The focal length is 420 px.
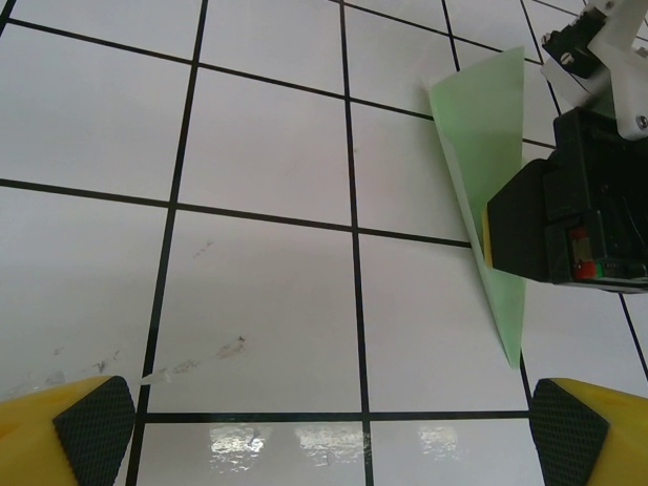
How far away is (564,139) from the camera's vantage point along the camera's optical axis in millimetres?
161

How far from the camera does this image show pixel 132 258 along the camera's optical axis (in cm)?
19.3

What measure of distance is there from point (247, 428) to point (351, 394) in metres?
0.05

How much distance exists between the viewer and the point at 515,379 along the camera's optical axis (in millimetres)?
232

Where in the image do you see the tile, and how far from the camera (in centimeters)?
(260, 317), 20.1 centimeters

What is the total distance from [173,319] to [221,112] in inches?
4.91

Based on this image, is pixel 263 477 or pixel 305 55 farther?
pixel 305 55

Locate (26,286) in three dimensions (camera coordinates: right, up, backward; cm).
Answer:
(-12.6, -1.8, -17.4)

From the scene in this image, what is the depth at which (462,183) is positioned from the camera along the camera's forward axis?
277 millimetres

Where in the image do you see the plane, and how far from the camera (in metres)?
[480,128], 0.299 metres

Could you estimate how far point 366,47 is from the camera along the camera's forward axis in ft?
1.02

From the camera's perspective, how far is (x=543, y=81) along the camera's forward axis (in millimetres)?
372

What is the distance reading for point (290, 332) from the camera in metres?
0.20

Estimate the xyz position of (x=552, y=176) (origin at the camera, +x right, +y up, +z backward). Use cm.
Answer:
(9.2, 2.7, -16.5)

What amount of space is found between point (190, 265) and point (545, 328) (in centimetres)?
21.3

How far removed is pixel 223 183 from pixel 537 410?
0.599 ft

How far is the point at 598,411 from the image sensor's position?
72 mm

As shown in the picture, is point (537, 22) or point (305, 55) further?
point (537, 22)

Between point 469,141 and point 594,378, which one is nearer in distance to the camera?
point 594,378
